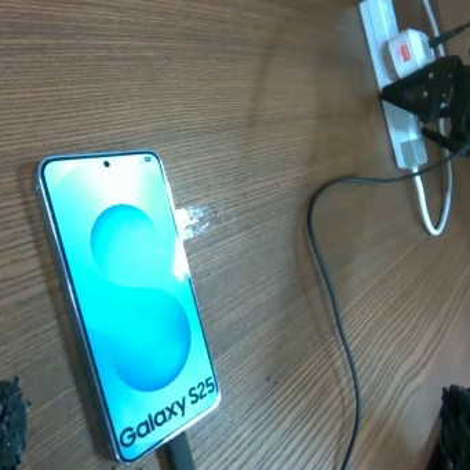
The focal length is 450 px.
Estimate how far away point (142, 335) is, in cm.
22.1
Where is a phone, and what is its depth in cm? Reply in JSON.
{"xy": [105, 192], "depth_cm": 21.6}
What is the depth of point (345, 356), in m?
0.384
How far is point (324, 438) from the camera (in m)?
0.342
